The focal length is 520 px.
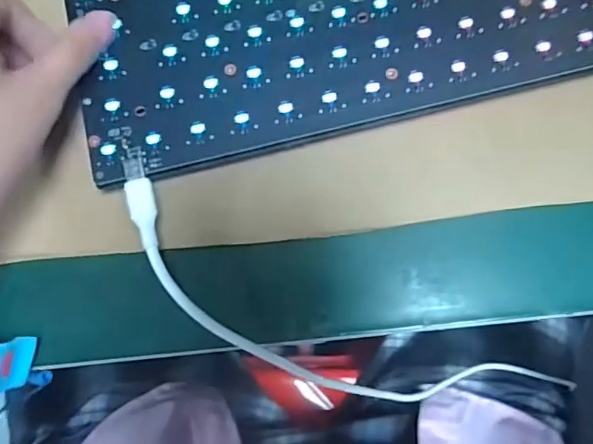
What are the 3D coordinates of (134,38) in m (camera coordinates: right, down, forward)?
(-0.072, -0.081, 0.227)

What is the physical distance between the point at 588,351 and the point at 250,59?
54.3 centimetres

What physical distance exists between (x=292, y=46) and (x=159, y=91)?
6.1 centimetres

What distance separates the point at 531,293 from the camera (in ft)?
0.749

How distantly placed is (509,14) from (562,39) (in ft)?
0.082

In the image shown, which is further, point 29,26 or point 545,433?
point 545,433

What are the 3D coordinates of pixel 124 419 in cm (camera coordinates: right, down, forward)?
(-13.0, 14.8, 40.1)

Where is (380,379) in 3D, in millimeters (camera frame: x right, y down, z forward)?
(78, 145, 495)

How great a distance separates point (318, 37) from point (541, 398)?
381mm

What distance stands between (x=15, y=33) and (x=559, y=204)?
0.806 ft

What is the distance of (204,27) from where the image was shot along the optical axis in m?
0.228

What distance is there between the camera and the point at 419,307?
0.234m

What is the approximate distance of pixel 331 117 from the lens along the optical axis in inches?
8.69

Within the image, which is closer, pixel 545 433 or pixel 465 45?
pixel 465 45

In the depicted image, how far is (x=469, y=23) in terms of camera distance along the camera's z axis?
226 mm

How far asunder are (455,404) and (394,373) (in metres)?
0.076

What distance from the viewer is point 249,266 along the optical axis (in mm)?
231

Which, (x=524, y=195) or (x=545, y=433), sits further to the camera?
(x=545, y=433)

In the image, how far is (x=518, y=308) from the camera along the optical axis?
22.8 centimetres

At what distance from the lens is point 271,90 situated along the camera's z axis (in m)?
0.222

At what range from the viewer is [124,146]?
21.8 centimetres
